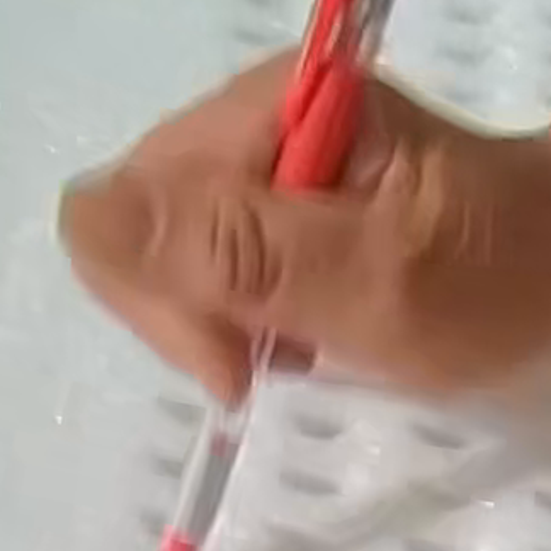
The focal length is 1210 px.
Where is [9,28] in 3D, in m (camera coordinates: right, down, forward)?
(-0.075, -0.070, 0.355)

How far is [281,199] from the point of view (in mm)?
212

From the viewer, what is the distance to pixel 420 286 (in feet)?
0.692

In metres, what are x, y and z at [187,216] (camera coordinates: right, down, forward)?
(-0.015, -0.010, 0.208)

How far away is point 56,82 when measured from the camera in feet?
1.132

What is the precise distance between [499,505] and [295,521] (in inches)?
1.84

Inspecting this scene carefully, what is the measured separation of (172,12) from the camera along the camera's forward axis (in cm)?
36.0

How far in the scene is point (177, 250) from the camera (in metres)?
0.207

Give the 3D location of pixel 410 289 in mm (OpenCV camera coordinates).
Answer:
(24, 3, 211)

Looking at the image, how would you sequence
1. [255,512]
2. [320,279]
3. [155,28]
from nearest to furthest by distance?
[320,279] → [255,512] → [155,28]

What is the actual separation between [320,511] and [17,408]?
7.4cm

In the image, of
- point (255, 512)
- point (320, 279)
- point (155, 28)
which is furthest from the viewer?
point (155, 28)

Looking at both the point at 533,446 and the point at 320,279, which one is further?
the point at 533,446

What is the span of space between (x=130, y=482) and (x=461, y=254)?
103mm

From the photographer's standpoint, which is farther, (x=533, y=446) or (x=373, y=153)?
(x=533, y=446)

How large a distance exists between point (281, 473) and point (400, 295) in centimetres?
8.5

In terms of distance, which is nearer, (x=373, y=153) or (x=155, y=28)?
(x=373, y=153)

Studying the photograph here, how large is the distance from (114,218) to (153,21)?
16.5 centimetres

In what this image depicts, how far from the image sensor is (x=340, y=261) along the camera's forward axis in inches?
8.24

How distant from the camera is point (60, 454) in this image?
27.9 centimetres

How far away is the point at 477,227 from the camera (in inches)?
8.51

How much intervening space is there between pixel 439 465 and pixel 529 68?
0.124m

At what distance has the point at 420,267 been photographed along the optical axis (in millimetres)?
211
